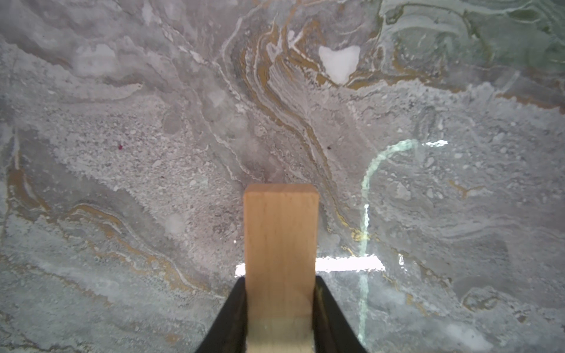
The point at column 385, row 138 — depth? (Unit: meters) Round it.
0.11 m

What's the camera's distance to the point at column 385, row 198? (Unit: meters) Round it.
0.11 m

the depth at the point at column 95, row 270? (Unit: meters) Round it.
0.12 m

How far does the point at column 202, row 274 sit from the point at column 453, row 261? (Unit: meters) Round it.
0.15 m

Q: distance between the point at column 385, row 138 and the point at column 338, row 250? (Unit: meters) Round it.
0.07 m

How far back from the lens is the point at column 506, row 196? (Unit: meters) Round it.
0.11 m

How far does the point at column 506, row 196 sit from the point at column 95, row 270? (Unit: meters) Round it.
0.25 m

